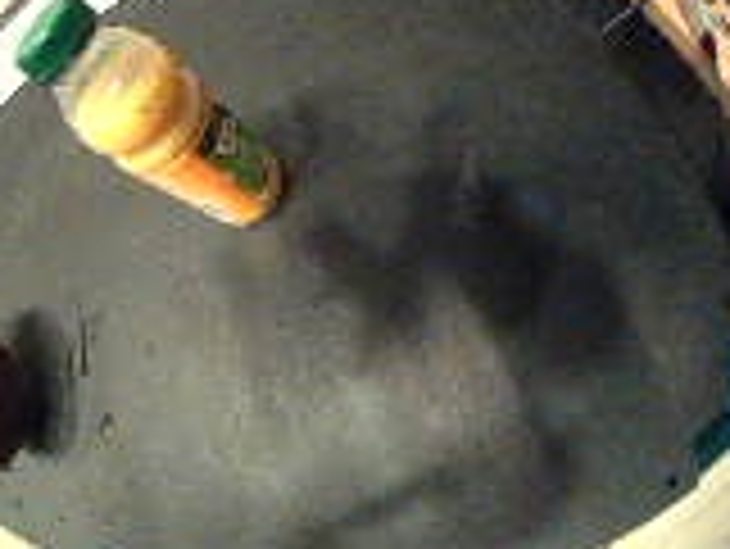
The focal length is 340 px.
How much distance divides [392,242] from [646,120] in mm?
231

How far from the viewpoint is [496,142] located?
24.0 centimetres

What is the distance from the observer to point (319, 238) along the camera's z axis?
0.257m

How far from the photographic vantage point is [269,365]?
0.250 metres

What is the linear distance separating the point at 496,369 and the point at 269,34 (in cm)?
38.5

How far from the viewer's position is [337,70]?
0.279 m

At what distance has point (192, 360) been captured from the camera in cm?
26.3

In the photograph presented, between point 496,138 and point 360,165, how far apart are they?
0.354 feet

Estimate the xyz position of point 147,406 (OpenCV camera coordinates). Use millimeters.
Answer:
(-182, 125, 266)

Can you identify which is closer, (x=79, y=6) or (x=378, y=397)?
(x=79, y=6)

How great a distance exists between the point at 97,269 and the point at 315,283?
248mm

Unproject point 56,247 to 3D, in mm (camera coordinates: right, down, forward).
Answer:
(-375, -8, 328)

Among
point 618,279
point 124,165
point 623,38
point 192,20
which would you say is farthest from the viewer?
point 623,38

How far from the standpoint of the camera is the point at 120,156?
144 millimetres

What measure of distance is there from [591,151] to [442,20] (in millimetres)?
185

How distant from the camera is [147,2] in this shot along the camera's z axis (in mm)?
399

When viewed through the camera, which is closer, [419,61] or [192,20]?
[419,61]

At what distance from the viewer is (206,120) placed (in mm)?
160

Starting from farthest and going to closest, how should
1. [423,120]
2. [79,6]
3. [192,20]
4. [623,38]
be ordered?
1. [623,38]
2. [192,20]
3. [423,120]
4. [79,6]

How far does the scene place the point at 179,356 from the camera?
267mm

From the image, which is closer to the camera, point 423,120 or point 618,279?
point 618,279

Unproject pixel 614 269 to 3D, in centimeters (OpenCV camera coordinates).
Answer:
(16.9, 0.7, 21.0)

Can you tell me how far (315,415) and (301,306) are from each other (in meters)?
0.077
